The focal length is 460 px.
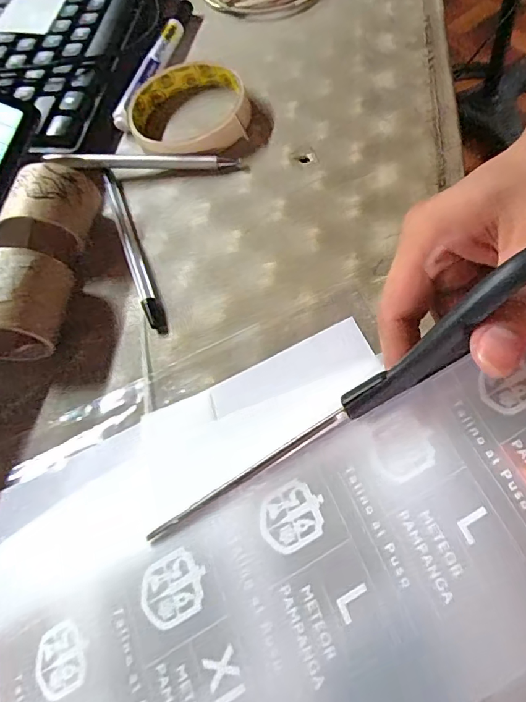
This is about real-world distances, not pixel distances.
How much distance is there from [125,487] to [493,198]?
0.590 feet

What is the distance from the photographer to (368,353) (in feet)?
0.71

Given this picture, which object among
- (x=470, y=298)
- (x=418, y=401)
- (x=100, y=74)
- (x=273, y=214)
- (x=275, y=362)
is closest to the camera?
(x=470, y=298)

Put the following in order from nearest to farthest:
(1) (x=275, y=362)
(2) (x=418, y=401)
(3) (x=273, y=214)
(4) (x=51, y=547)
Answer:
(2) (x=418, y=401)
(4) (x=51, y=547)
(1) (x=275, y=362)
(3) (x=273, y=214)

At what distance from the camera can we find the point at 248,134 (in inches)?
11.84

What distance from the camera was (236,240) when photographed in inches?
10.68

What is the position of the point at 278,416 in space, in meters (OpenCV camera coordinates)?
(0.009, 0.026, 0.214)

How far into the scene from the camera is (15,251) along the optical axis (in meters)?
0.25

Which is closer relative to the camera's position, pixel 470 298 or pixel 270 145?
pixel 470 298

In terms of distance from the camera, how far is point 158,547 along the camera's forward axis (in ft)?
0.61

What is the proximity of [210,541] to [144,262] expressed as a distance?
0.16m

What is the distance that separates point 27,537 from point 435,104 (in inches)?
12.33

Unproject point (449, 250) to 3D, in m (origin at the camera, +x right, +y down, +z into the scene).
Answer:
(0.070, -0.038, 0.161)

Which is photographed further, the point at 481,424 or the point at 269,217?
the point at 269,217

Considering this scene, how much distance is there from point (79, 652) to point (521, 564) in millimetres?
150

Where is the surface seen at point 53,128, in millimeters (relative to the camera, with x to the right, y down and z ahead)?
(-136, -151, 314)

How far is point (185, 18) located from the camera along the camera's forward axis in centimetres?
36.3

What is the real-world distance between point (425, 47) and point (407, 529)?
0.32m

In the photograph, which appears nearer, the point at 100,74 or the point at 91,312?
the point at 91,312

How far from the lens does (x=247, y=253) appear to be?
26.6cm

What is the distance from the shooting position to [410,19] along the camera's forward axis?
0.31 m

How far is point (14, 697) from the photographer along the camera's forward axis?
0.20 metres

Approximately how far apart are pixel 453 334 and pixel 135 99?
0.939 feet
